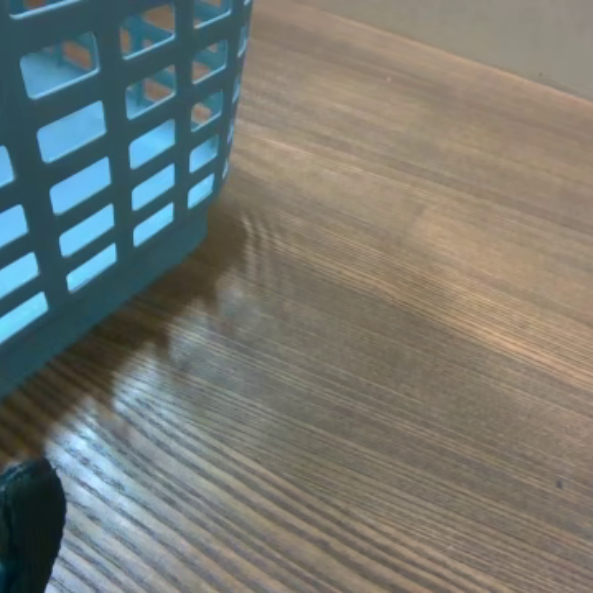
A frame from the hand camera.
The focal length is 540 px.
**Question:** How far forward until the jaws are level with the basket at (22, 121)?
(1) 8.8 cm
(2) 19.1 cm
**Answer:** (1)

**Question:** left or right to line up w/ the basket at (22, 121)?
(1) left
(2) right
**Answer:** (1)

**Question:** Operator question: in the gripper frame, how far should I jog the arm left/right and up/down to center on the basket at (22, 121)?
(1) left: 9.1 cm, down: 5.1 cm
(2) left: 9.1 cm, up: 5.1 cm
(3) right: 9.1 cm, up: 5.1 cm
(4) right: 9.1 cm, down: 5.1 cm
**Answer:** (2)

